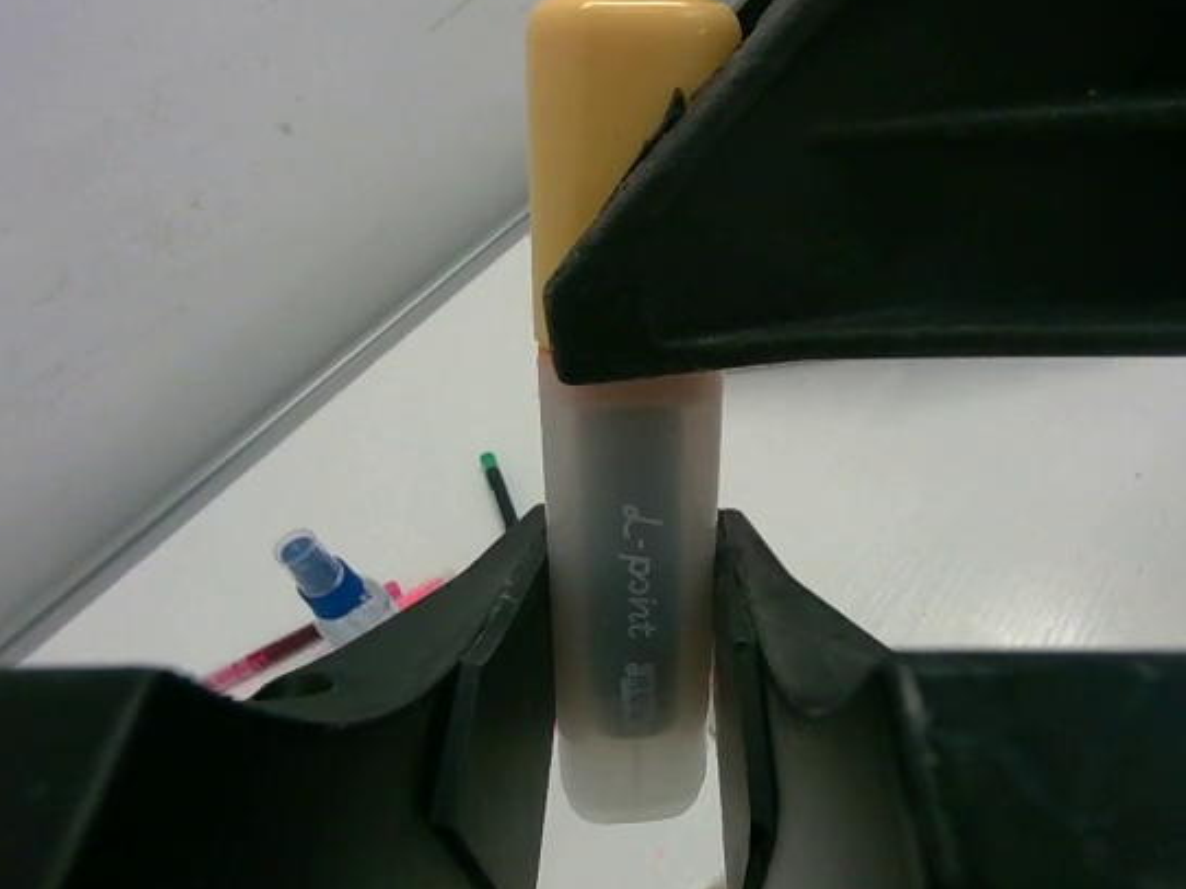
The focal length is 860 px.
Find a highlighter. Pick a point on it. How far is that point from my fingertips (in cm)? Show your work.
Where the fingertips would meet: pixel (635, 525), depth ≈ 14.9 cm
Highlighter: pixel (622, 53), depth ≈ 9.0 cm
Ahead = object depth - fingertip depth = 9.0 - 14.9 = -5.9 cm
Right of the fingertips ≈ 0.1 cm
Down from the fingertips ≈ -5.6 cm
Distance = √(ahead² + right² + down²) = √((-5.9)² + 0.1² + (-5.6)²) = 8.1 cm
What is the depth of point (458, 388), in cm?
56.5
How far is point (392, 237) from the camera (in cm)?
65.6
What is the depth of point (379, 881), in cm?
6.0
